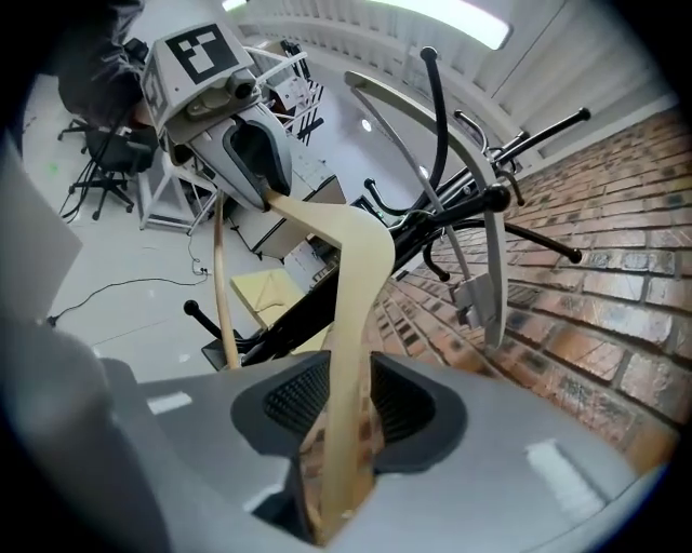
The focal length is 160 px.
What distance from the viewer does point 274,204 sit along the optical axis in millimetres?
156

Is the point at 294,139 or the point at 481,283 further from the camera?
the point at 294,139

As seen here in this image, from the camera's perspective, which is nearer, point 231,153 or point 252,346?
point 231,153

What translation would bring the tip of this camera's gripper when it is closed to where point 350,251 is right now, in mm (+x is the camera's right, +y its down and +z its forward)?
(9, -70, 20)

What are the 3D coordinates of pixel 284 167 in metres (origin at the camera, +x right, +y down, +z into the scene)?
(-0.072, -0.119, 0.159)

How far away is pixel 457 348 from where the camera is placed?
272 millimetres

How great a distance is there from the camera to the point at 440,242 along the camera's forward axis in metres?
1.064

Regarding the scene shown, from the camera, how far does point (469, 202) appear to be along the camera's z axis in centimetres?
11.1

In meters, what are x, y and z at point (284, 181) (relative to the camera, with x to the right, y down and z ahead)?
(-0.072, -0.103, 0.163)

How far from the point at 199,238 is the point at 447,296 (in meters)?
2.476

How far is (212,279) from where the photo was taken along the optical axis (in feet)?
4.644

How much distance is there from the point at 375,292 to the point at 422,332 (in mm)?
379

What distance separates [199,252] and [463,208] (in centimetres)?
224.8

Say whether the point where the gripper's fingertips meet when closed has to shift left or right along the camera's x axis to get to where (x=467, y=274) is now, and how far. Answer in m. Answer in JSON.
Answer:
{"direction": "right", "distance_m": 0.135}

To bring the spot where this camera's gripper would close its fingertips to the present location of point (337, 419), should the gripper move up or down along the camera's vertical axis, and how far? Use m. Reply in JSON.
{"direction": "down", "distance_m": 0.055}

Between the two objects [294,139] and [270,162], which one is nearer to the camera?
[270,162]

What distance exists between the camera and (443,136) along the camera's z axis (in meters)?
0.154

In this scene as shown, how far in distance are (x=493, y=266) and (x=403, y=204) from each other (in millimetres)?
5162

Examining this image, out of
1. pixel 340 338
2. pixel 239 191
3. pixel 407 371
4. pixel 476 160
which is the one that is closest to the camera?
pixel 407 371

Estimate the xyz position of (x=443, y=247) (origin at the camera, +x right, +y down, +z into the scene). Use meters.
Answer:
(0.579, -0.156, 0.913)

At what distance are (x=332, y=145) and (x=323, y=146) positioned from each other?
28.7cm

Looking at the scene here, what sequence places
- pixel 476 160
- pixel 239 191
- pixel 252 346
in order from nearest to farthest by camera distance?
1. pixel 239 191
2. pixel 476 160
3. pixel 252 346

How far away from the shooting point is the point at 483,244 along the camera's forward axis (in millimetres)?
532

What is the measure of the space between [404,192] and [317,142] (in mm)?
3359

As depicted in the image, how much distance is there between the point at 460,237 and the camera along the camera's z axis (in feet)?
2.741

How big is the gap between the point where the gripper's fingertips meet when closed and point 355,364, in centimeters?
1.7

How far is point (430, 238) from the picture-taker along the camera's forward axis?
201 millimetres
